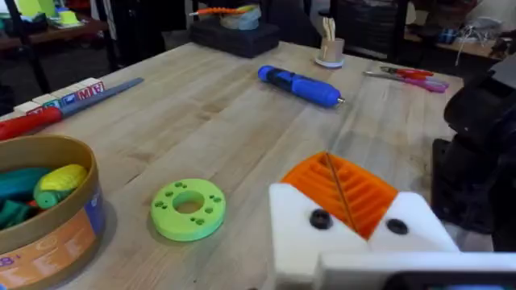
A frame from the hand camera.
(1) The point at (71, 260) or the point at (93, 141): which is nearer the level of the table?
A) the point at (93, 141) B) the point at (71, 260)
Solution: A
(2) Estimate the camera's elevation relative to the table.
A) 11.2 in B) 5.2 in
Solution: A
